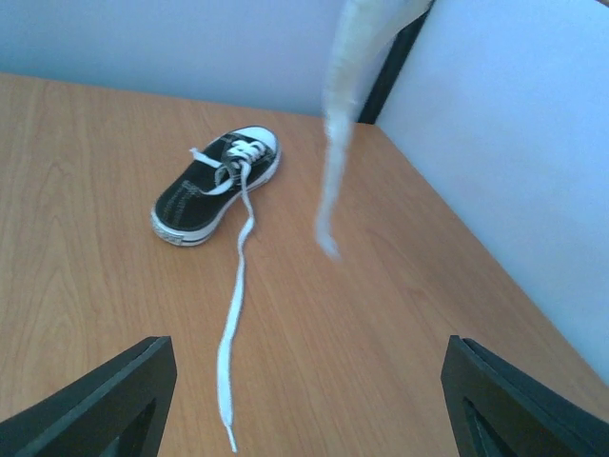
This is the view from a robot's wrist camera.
To center on the shoe near x=188, y=209, the arm must translate left.
Looking down the gripper's axis, the fingertips are behind the shoe near x=188, y=209 by 257 millimetres.
